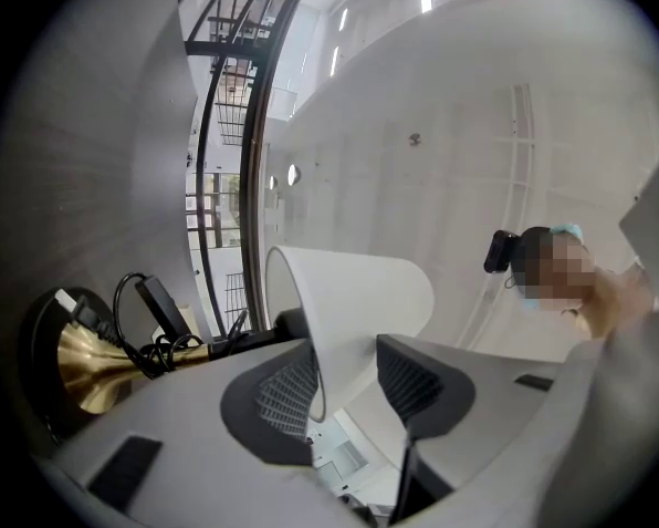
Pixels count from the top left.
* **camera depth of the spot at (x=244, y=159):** 600 millimeters.
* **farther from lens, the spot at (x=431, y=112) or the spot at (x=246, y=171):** The spot at (x=431, y=112).
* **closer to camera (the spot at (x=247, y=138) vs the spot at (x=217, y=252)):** The spot at (x=247, y=138).
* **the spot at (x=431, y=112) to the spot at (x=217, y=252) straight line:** 7001 millimeters.
